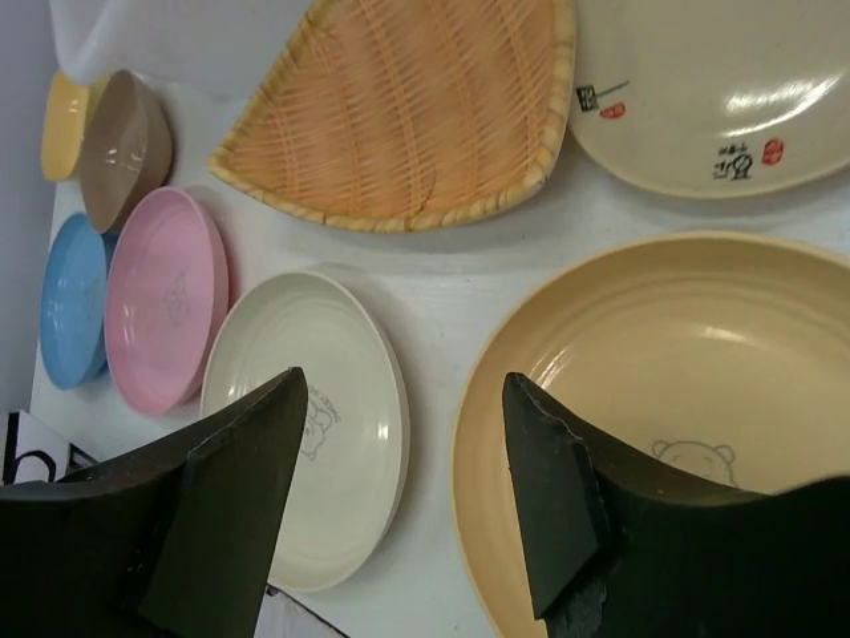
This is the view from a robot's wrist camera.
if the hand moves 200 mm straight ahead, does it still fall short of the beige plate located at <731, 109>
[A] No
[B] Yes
A
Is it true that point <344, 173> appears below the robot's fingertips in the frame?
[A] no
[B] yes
A
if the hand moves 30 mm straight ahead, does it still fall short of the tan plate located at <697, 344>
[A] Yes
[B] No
A
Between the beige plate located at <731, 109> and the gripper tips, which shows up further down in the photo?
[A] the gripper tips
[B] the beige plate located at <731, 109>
A
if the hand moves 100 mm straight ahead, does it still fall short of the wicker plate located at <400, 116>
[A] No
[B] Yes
B
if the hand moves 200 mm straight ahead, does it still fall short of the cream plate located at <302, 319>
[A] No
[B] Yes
A
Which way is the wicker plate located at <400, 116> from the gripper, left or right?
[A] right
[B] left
B
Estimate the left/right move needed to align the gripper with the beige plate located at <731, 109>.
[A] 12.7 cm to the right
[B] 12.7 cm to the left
A
